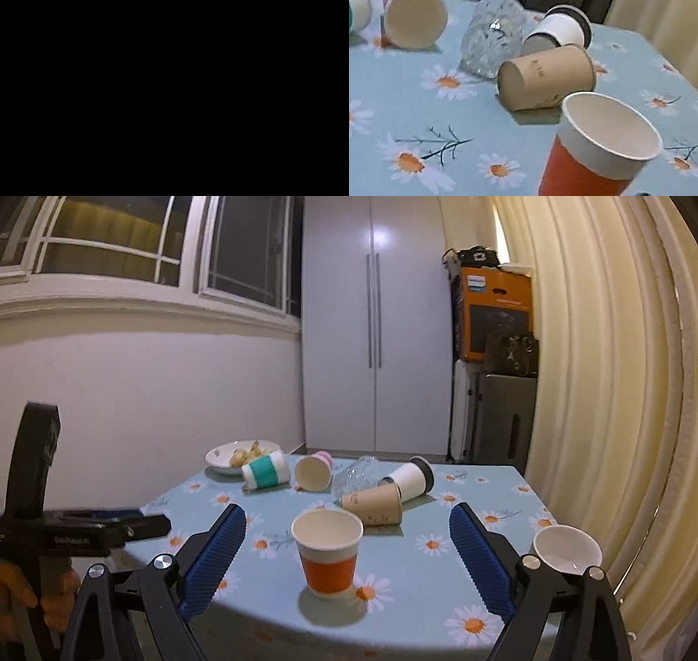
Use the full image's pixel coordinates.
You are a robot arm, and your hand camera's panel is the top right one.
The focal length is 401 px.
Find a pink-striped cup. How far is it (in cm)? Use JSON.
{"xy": [414, 14], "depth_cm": 44.5}
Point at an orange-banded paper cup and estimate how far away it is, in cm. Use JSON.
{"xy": [598, 163], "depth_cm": 24.9}
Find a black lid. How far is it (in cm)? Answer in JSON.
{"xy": [583, 21], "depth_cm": 52.0}
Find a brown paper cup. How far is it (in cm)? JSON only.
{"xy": [547, 78], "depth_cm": 39.6}
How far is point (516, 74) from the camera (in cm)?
39.5
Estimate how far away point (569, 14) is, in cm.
52.1
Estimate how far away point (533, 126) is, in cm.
40.4
